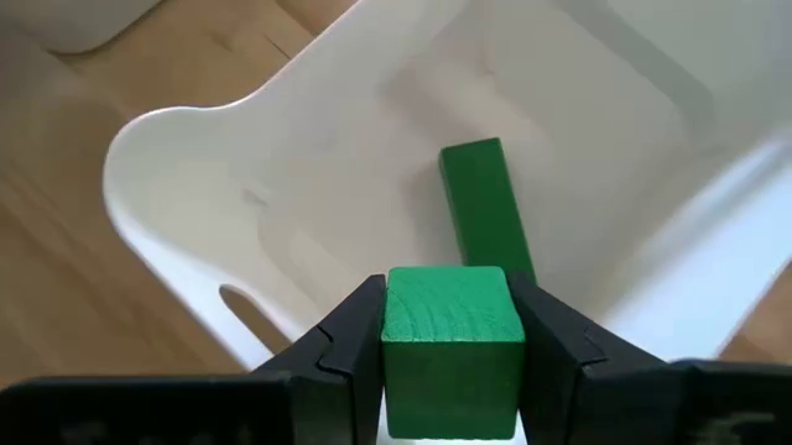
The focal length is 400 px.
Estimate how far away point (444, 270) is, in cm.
10.0
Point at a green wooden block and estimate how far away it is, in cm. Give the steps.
Location: (452, 331)
Opposite edges: (383, 352), (522, 352)
Apparent size = 522 − 383 = 139 px
Actual size ≈ 2.8 cm
Depth = focal length × actual size ÷ apparent size = 400 × 2.8 ÷ 139 = 8.1 cm
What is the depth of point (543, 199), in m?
0.178
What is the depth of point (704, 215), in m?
0.181
